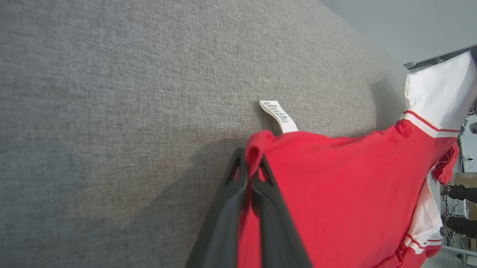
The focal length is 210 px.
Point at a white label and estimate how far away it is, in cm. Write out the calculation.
Position in the image: (278, 116)
Edges: (266, 100), (292, 131)
Span in pixels = √((292 − 266)² + (131 − 100)²) = 40 px
True span ≈ 3.1 cm
Distance from the camera = focal length × true span ÷ span in pixels = 210 × 3.1 ÷ 40 = 16.3 cm
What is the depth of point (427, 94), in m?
0.275
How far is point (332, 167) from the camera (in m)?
0.181
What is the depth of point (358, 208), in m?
0.211
